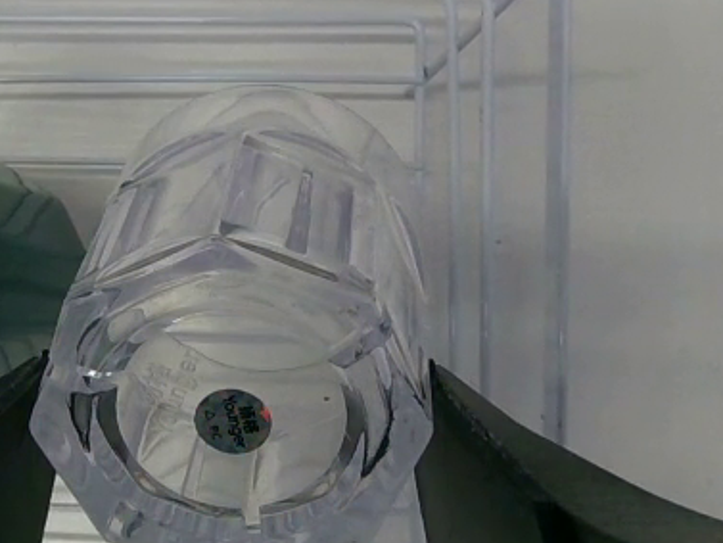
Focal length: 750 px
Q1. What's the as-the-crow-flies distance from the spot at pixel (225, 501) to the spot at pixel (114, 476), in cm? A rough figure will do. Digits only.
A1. 2

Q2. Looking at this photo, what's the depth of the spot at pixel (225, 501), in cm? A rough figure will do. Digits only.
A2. 13

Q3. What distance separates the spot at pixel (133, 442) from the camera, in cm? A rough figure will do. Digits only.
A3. 13

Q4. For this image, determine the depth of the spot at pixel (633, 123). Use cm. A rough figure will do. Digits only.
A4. 30

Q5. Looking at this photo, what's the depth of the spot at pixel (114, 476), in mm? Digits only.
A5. 124

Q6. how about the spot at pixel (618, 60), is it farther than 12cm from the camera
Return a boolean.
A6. true

